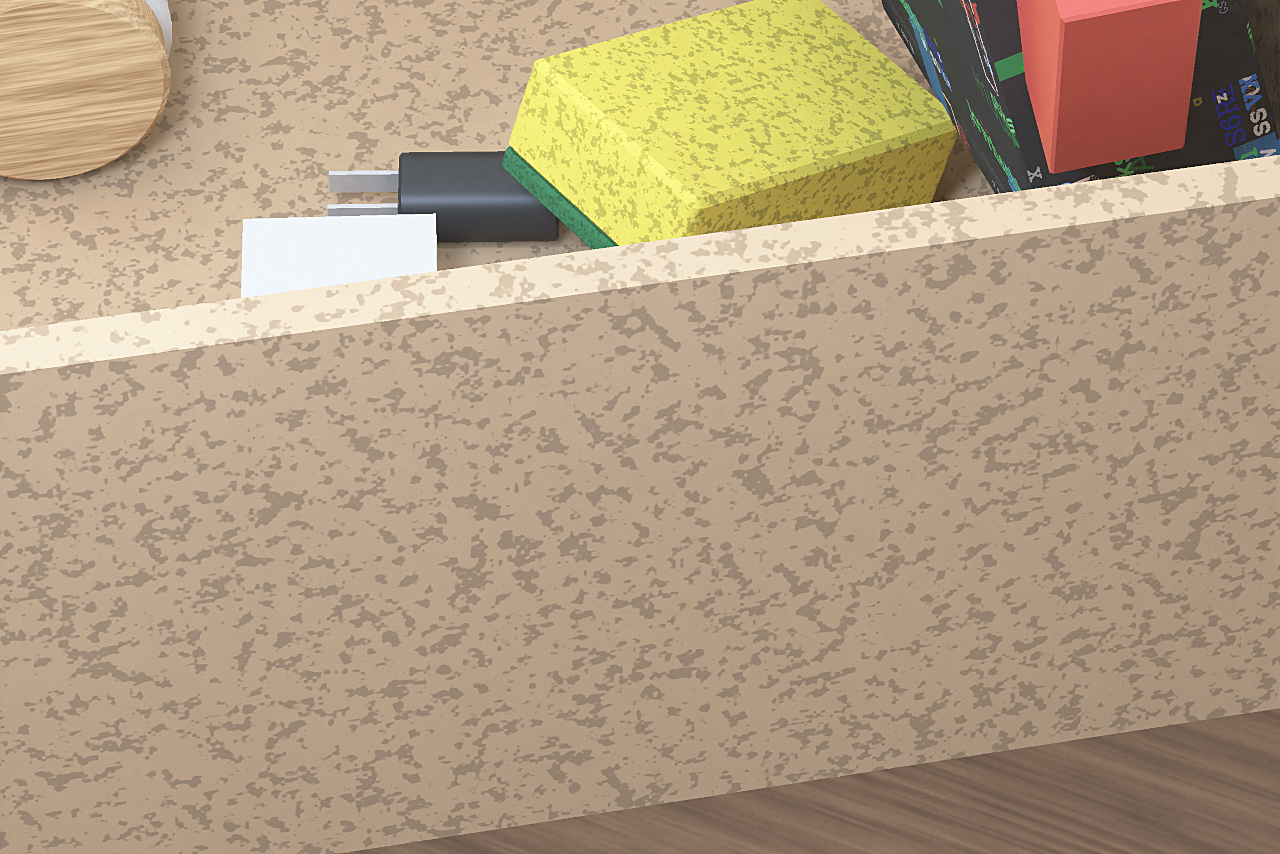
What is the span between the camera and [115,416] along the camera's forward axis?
0.97 m

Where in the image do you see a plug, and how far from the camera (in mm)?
(454,196), 1208 mm

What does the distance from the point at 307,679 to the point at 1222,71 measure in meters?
0.26

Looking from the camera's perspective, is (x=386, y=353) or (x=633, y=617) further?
(x=633, y=617)

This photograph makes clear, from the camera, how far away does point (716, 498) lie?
102.3cm

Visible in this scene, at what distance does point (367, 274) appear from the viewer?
116.8cm

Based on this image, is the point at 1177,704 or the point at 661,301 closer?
the point at 661,301

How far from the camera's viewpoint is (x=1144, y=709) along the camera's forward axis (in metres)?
1.10

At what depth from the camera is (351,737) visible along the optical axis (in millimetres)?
1055

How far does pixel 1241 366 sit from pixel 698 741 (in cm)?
15.6

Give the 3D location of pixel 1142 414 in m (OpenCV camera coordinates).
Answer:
(0.111, -0.003, 1.031)

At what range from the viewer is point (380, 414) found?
3.226 feet

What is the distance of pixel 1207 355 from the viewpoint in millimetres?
1021

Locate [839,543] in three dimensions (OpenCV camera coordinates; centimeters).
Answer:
(4.4, 2.6, 104.1)

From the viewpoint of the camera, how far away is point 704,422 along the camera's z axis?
1.00 meters

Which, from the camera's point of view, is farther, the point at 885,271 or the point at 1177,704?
the point at 1177,704

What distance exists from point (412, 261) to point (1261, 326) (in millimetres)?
246

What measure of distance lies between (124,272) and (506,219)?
100mm
